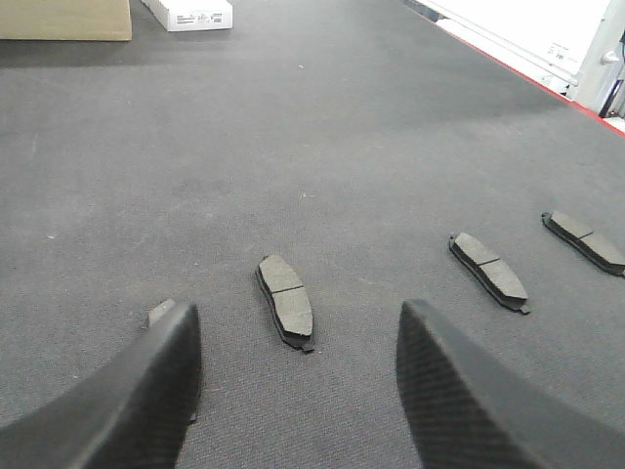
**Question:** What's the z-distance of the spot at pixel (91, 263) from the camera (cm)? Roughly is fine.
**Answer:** Looks like 47cm.

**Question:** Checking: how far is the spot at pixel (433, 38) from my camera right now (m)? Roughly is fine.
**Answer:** Roughly 1.16m.

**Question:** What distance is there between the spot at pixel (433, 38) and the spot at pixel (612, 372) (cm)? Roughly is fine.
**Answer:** approx 92cm

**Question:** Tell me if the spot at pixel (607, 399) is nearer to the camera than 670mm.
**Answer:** yes

